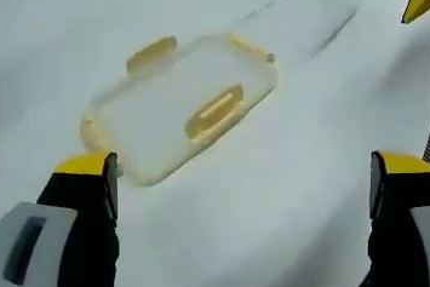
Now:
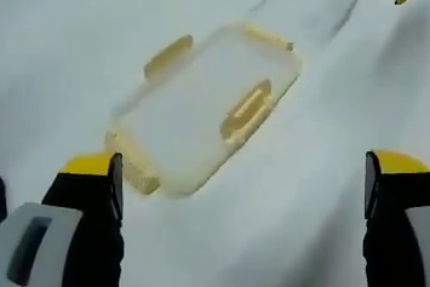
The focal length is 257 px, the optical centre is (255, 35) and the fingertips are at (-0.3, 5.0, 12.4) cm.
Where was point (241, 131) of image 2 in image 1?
[207, 132]
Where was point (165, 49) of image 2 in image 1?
[148, 46]
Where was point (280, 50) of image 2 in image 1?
[260, 61]
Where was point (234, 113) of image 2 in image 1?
[200, 113]
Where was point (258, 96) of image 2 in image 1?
[228, 100]
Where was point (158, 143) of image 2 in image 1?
[130, 134]
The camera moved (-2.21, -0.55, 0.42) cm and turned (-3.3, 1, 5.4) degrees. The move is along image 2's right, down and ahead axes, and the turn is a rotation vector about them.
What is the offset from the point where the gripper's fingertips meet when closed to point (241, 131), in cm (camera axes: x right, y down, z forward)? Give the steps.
Same point in image 1: (207, 132)
Lens distortion: small
With the camera's turn undone = (207, 132) rotated by (3.3, -1, -5.4) degrees = (212, 120)
Disparity in x = 212 - 241 = -29 px
Pixels from centre = 212 - 255 = -43 px
Depth = (focal length * move right - pixels from centre * move ahead) / disparity = (257 * (-2.21) - (-43) * 0.42) / (-29) = (-567.97 - (-18.06)) / (-29) = -549.91 / (-29) = 19.0 cm
Right of the camera: about -1.0 cm
Down from the camera: about 7.5 cm
From the fingertips = (right, down, depth) - fingertips = (-1.0, 7.5, 19.0) - (-0.3, 5.0, 12.4) = (-0.7, 2.5, 6.6) cm
Between the fingers? no
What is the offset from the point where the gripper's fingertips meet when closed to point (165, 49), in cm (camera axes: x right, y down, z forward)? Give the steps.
Same point in image 1: (148, 46)
Lens distortion: too large to triangulate
Depth: about 22.8 cm
Right of the camera: about -8.3 cm
Down from the camera: about 1.3 cm
From the fingertips = (right, down, depth) - fingertips = (-8.3, 1.3, 22.8) - (-0.3, 5.0, 12.4) = (-8.0, -3.7, 10.4) cm
Between the fingers? no
